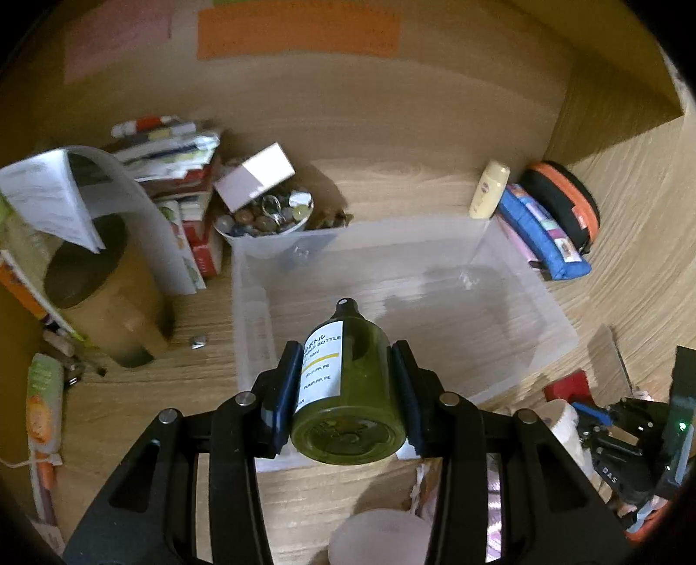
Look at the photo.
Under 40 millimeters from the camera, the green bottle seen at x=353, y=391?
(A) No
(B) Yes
A
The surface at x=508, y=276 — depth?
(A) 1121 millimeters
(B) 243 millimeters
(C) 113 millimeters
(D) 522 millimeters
B
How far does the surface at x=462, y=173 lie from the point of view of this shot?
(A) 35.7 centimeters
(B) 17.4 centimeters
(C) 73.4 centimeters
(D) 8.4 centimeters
A
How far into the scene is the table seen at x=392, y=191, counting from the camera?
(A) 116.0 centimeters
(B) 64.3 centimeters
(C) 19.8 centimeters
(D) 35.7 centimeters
D
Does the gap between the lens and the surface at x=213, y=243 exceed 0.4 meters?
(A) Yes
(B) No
B
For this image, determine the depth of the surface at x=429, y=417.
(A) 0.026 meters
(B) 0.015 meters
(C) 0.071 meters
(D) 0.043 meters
C
